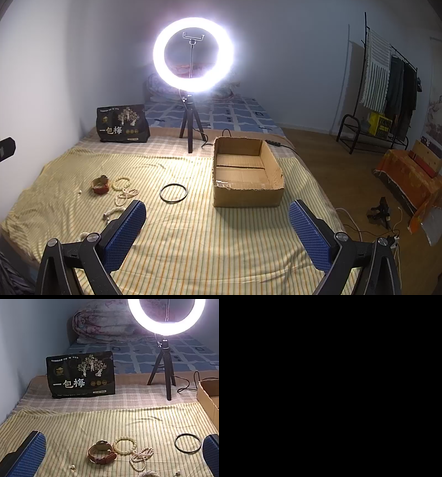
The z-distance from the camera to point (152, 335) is 1338 millimetres.
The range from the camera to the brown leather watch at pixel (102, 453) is 434 millimetres.
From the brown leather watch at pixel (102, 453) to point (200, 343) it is 1230 millimetres.
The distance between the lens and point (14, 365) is 631 millimetres.
